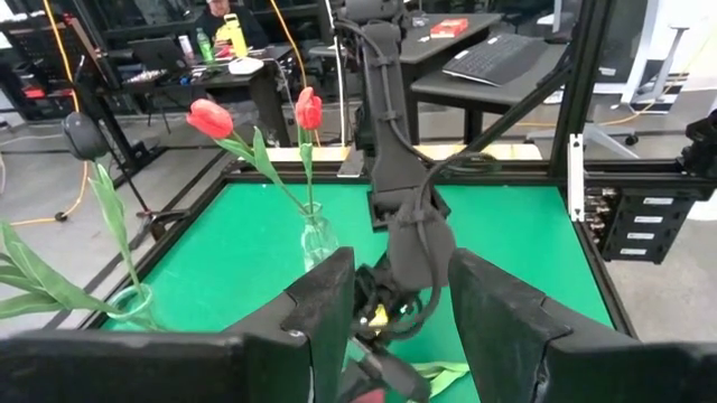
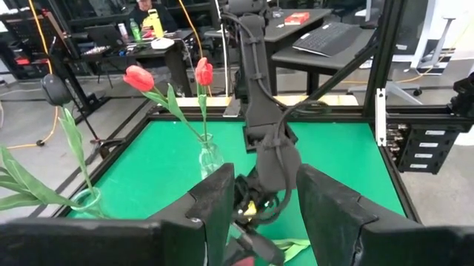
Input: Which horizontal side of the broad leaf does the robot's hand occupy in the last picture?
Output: Right.
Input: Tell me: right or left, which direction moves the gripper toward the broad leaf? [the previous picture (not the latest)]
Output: Left.
